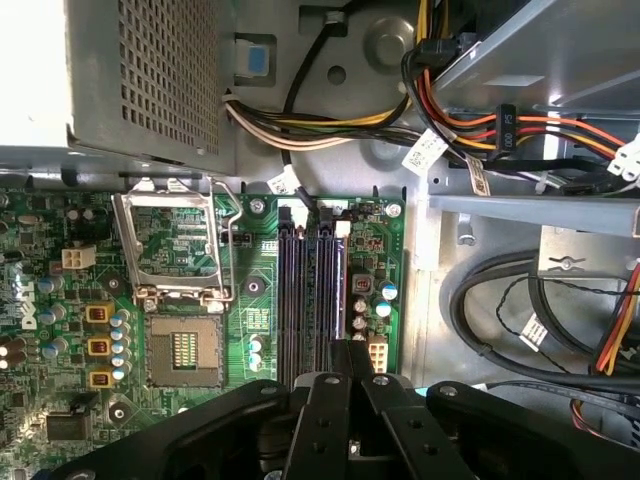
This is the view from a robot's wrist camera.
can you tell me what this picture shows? it's a look down into an opened computer case with a green circuit board, bundles of cables and metal panels, with a black gripper at the bottom edge.
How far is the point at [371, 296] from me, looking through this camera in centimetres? 21.3 cm
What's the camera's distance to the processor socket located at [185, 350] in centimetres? 21.6 cm
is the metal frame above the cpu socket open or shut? it's open, flipped up away from the socket.
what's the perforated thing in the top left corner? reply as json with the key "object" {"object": "grey metal box with a grid of small holes"}
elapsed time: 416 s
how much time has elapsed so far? 416 s have elapsed.
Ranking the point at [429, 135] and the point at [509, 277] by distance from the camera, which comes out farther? the point at [509, 277]
